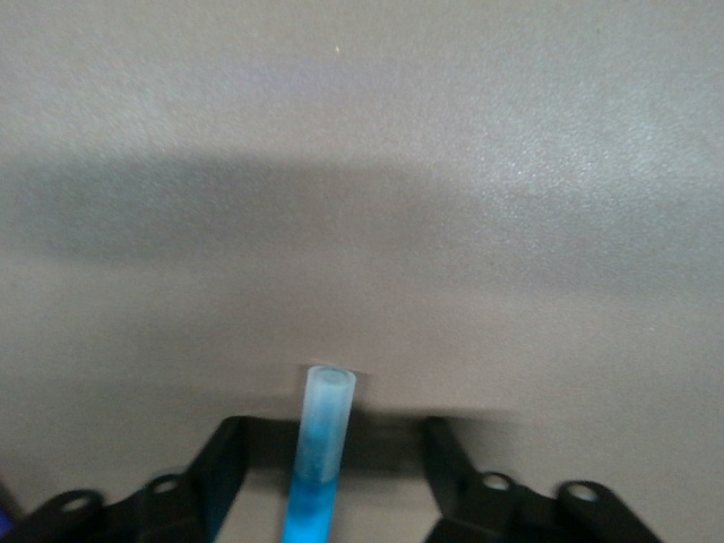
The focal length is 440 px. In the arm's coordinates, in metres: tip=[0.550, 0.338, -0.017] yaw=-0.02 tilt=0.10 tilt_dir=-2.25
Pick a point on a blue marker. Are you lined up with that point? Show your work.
Blue marker: pixel (322, 441)
Where the gripper would land: (335, 432)
Offset right in the picture ~ -0.001 m
Offset up in the picture ~ 0.011 m, ignoring height (the point only appears below the landing spot because of the viewpoint)
Picture right, in the arm's axes = (cos(yaw), sin(yaw)) = (cos(-0.02), sin(-0.02)) = (1.000, -0.020)
Picture up, in the arm's axes = (-sin(yaw), cos(yaw)) = (0.020, 1.000)
Move = offset right * picture right + offset up * picture up = -0.001 * (1.000, -0.020) + 0.011 * (0.020, 1.000) = (-0.001, 0.011) m
New position = tip + move = (0.550, 0.338) + (-0.001, 0.011) = (0.549, 0.349) m
Distance to move = sqrt((-0.001)**2 + 0.011**2) = 0.011 m
Lined up (within 0.02 m)? 0.011 < 0.02, so yes
